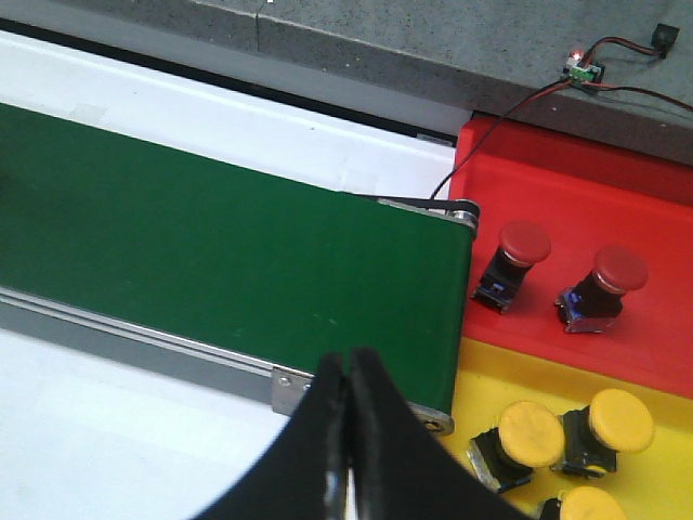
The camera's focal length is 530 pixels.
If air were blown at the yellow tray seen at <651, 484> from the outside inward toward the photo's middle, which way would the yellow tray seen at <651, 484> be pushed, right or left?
Left.
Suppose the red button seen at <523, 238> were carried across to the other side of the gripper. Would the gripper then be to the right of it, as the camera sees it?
Yes.
